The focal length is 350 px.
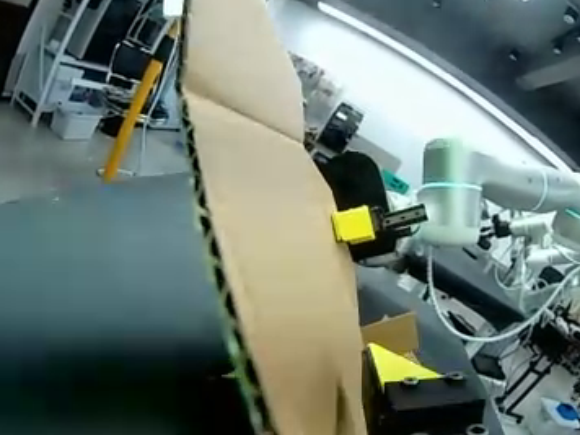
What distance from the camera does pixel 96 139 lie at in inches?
104.14

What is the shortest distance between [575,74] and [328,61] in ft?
10.719

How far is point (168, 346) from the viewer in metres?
0.268

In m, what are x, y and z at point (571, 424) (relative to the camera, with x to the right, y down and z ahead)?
(1.948, 1.515, 1.498)

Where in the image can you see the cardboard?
[276, 263]

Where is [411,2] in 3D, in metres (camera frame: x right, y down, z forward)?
(1.593, -3.036, 3.917)

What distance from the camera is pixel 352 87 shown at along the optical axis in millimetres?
4499

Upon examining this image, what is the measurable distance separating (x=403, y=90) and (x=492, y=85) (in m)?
1.320

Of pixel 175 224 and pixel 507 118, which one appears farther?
pixel 507 118

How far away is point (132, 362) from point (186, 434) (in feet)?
0.231

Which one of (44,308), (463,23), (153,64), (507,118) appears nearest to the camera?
(44,308)

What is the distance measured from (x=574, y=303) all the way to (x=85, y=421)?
5.687 m

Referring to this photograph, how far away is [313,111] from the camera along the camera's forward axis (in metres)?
4.607

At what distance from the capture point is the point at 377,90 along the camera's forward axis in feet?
14.576

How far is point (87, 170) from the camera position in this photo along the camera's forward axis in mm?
2098

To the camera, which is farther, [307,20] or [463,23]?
[307,20]

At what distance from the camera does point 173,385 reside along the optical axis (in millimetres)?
232

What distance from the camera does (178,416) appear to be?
0.207m
